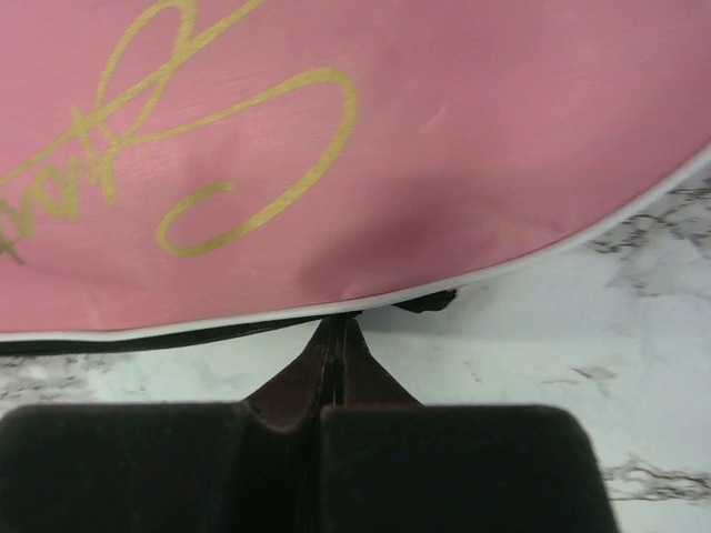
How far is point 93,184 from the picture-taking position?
131 millimetres

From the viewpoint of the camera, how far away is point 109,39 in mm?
119

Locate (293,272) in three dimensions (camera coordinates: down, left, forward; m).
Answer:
(0.001, 0.018, 0.122)

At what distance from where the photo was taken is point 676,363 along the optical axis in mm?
145

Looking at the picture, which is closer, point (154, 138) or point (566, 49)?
point (566, 49)

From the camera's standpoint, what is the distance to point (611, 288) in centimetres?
13.5

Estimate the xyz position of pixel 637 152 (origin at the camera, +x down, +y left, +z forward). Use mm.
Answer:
(-29, -70, 108)

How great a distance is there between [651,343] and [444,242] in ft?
0.284

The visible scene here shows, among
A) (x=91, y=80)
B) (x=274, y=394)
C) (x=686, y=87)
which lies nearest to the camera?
(x=274, y=394)

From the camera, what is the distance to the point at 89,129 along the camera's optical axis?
5.00 inches

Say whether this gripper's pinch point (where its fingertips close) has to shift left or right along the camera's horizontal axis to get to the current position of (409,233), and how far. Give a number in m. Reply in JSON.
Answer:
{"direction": "right", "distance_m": 0.019}

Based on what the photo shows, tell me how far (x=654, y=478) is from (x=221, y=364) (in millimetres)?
177

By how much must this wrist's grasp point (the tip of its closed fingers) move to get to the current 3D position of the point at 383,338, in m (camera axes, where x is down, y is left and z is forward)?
(0.005, -0.015, 0.007)

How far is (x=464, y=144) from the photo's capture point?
10.6 cm

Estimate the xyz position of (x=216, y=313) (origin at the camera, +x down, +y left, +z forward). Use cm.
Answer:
(1.4, 4.3, 13.1)

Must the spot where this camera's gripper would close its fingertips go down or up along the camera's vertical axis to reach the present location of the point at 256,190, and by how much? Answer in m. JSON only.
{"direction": "up", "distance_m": 0.041}

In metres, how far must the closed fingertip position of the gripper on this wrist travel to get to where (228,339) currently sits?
0.047

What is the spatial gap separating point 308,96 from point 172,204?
52 millimetres

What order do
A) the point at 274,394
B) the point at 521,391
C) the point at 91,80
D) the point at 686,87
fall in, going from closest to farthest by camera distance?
the point at 274,394 < the point at 686,87 < the point at 91,80 < the point at 521,391

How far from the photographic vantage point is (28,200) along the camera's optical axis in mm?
136

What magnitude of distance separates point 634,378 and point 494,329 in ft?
0.172

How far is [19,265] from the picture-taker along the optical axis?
0.470ft

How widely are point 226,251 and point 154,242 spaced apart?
0.024m

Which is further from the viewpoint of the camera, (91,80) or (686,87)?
(91,80)

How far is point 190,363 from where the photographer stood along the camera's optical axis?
0.573 ft

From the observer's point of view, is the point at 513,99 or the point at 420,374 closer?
the point at 513,99

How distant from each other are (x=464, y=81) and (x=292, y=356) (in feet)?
0.368
